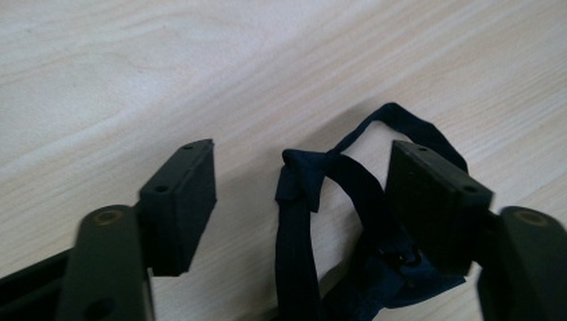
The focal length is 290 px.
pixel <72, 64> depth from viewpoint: 4.6 in
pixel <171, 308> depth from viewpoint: 4.7 in
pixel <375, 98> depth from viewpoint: 5.4 in
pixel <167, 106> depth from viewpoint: 4.8 in
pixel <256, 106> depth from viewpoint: 5.0 in
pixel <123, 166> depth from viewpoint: 4.7 in
